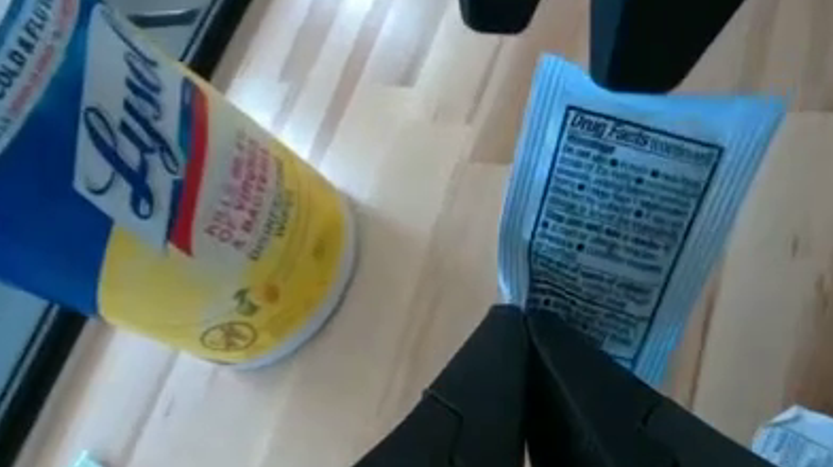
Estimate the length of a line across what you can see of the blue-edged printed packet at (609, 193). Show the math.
Real size ≈ 3.4 cm
Opposite edges: (516, 151), (723, 245)
Apparent size = sqrt((723 - 516)^2 + (245 - 151)^2) = 227 px
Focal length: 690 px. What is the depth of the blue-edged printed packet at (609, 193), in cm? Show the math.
Depth = focal length * real size / apparent size = 690 * 3.4 / 227 = 10.3 cm
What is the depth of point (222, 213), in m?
0.265
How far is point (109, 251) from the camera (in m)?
0.242
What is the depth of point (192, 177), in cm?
25.3
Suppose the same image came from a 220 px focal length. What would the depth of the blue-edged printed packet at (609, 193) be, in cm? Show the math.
Depth = focal length * real size / apparent size = 220 * 3.4 / 227 = 3.3 cm
